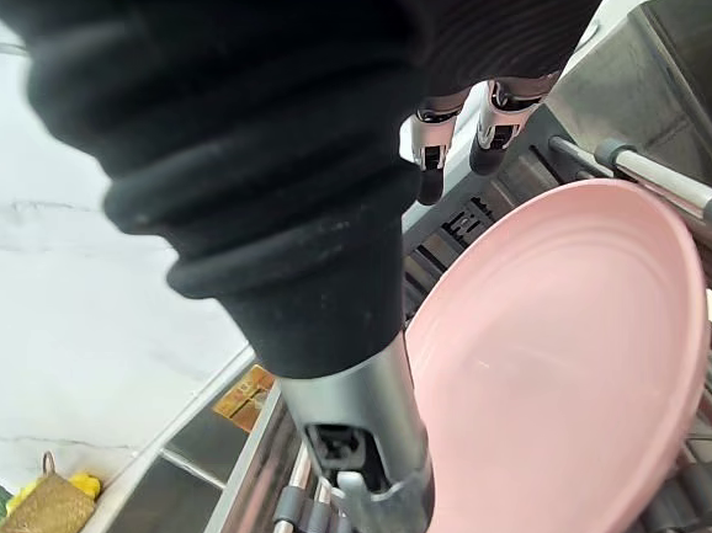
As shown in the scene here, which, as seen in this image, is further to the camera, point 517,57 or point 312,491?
point 312,491

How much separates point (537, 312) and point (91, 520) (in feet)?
1.994

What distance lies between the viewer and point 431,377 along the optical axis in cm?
25.8

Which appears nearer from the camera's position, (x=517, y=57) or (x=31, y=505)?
(x=517, y=57)

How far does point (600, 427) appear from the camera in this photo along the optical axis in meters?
0.133

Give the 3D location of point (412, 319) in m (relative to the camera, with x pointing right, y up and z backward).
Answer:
(0.048, -0.045, -0.310)

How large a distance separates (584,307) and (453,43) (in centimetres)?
15.4

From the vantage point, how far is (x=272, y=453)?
0.884 ft

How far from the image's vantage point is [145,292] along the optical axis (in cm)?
52.9

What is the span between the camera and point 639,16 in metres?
0.339

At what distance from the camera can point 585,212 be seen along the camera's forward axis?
187 mm

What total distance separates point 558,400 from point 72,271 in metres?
0.626

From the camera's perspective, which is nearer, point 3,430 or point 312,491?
point 312,491

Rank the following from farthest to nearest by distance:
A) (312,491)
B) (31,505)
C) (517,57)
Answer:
(31,505) > (312,491) > (517,57)

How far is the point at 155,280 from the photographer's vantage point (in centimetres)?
51.7

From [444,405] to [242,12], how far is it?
23.7 cm

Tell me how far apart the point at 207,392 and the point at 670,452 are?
49.7 cm

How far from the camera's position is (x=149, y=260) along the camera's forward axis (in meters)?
0.506

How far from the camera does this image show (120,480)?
1.699ft

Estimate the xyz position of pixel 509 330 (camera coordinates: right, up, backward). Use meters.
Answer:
(0.094, -0.040, -0.224)

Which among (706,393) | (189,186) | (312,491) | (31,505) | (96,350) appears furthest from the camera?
(96,350)

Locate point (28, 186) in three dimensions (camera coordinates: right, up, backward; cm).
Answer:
(-42.8, 10.5, -48.1)

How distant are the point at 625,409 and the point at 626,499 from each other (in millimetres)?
42
